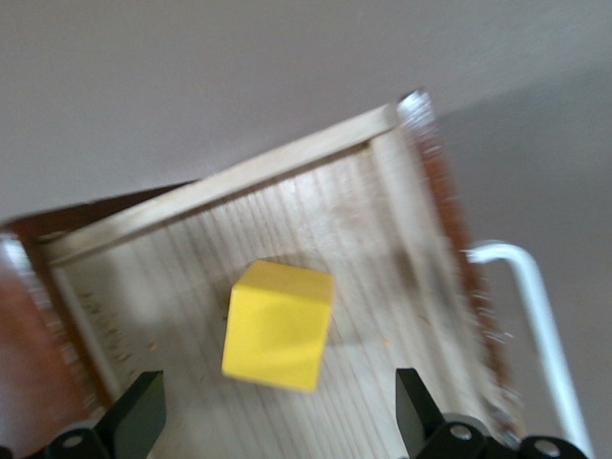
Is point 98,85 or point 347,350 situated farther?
point 98,85

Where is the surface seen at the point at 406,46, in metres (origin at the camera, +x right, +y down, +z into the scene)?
(0.078, -0.141, 0.303)

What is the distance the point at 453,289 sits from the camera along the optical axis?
0.592ft

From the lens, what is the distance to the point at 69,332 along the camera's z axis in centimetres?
17.6

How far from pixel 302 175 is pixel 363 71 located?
0.457ft

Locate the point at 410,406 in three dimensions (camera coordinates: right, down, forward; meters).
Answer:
(0.034, 0.057, 0.125)

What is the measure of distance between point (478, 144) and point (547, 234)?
92mm

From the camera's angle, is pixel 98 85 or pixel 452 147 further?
pixel 98 85

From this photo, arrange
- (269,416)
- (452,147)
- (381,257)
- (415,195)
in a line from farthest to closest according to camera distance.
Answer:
1. (452,147)
2. (269,416)
3. (381,257)
4. (415,195)

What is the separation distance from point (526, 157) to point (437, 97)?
0.273 feet

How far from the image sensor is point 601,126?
29.2cm

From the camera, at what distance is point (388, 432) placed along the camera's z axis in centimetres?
24.4

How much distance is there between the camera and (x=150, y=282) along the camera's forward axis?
9.59 inches

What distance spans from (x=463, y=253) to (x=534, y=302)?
0.667 feet

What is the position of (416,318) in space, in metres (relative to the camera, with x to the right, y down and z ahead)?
(0.063, 0.050, 0.222)

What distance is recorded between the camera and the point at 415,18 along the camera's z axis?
298 millimetres

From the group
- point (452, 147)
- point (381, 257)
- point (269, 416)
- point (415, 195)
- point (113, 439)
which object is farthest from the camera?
point (452, 147)

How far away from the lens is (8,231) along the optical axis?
0.534 ft

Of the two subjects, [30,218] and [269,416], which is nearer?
[30,218]

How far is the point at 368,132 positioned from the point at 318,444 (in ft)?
0.656

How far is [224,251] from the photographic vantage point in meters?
0.239

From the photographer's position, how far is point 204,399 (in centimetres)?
25.8

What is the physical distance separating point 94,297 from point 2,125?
25.7 cm
